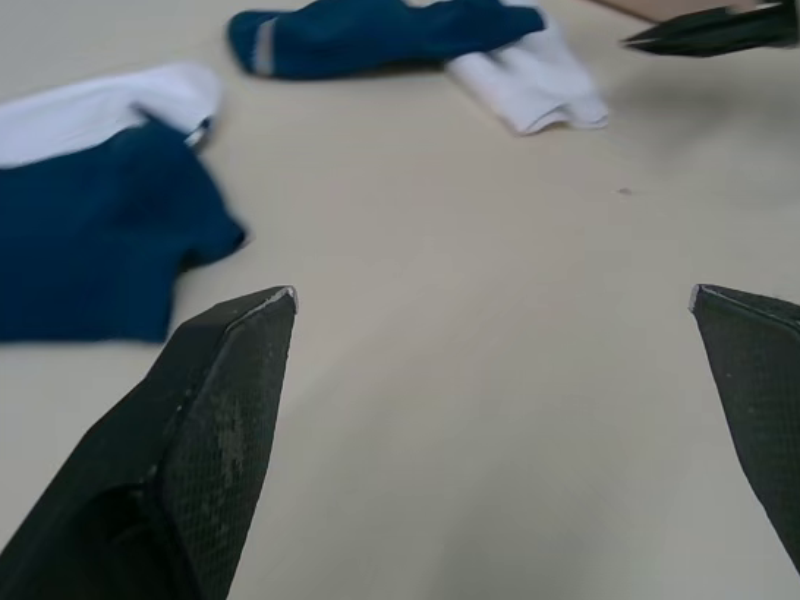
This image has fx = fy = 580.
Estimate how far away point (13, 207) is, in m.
0.20
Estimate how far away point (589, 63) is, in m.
0.38
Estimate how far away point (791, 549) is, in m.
0.07
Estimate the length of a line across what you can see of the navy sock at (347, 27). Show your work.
True size: about 17.0 cm
Endpoints: (231, 45), (504, 5)
Size in the image = sqrt((504 - 231)^2 + (45 - 5)^2) = 276 px
